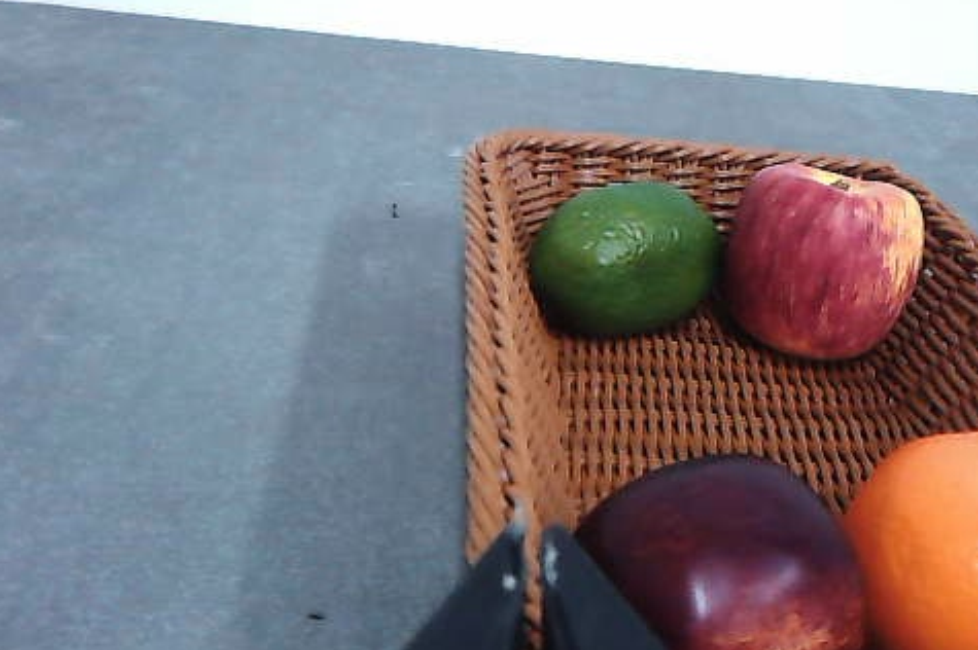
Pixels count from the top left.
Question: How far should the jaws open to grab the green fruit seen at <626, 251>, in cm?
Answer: 7.1 cm.

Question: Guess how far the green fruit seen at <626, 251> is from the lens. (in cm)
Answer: 33.4 cm.

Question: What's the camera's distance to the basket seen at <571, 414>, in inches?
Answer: 12.7 in.

